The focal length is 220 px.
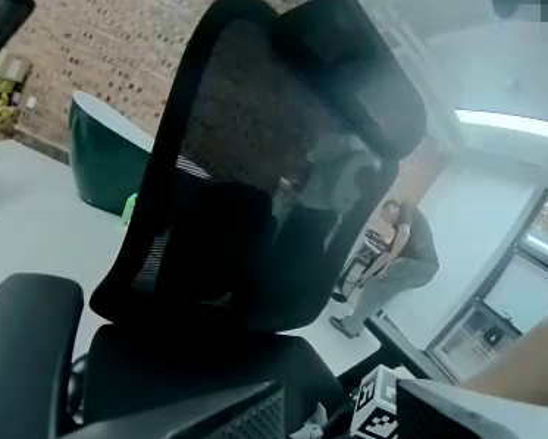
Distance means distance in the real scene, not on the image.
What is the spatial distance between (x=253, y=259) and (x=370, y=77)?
0.398 metres

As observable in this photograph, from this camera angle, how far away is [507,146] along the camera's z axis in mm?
1758

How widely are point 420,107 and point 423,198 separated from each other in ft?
9.509

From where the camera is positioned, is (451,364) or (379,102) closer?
(379,102)

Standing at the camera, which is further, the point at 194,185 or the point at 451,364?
the point at 451,364

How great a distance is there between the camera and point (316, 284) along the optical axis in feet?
1.600

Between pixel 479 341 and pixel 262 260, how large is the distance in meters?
2.728

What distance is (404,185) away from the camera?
8.745 feet

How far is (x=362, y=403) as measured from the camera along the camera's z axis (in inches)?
8.35

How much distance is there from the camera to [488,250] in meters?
1.642

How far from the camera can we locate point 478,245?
1.766 m

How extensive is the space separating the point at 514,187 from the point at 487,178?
38.8 cm

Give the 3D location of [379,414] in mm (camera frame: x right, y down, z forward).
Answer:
(118, 240, 183)

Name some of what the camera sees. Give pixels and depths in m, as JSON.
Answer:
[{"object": "cloth", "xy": [318, 435], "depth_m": 0.260}]

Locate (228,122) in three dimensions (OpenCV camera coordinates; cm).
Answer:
(-7.0, -14.4, 34.4)

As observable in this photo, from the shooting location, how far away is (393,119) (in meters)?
0.402

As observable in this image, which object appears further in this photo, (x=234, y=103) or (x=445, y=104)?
(x=445, y=104)

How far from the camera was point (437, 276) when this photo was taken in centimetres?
204.9
